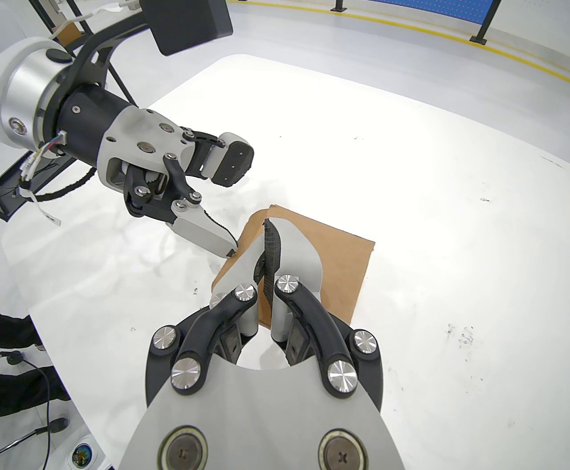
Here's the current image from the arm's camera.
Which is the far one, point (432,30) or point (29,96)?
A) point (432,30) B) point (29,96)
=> A
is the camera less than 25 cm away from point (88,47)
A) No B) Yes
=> B
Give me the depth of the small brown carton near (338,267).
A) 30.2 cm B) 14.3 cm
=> B
